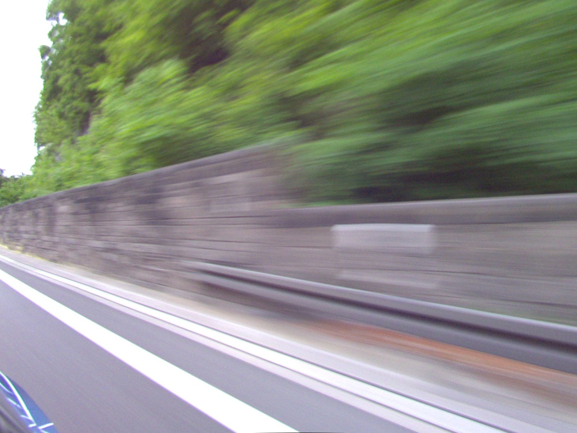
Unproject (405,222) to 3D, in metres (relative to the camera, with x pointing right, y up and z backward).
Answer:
(1.39, -0.06, -4.22)

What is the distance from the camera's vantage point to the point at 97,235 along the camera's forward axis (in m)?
10.1

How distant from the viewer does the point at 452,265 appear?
388 centimetres

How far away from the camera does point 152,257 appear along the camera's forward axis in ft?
25.1

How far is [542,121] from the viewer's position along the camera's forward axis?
5251mm

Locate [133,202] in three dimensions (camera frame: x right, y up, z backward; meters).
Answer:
(-3.61, 0.32, -8.58)

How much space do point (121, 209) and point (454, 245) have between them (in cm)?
784

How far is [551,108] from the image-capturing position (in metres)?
4.83

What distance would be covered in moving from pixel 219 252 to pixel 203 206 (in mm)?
940

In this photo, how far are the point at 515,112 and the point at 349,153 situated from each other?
8.46 feet

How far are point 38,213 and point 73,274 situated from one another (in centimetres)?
728

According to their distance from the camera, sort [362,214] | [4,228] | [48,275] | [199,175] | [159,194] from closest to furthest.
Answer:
1. [362,214]
2. [199,175]
3. [159,194]
4. [48,275]
5. [4,228]

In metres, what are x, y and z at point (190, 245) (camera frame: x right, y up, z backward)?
(-1.76, -0.50, -6.61)

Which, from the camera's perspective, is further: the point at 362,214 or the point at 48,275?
the point at 48,275

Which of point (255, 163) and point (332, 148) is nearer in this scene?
point (255, 163)

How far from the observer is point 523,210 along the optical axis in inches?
143

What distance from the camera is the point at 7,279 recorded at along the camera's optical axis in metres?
10.2

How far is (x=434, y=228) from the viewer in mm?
4027

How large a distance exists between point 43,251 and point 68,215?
12.4 feet

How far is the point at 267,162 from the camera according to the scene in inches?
208

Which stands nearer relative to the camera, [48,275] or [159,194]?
[159,194]

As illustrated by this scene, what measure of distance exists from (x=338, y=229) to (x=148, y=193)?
5.06m

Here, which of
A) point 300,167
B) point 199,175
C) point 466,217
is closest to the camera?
point 466,217
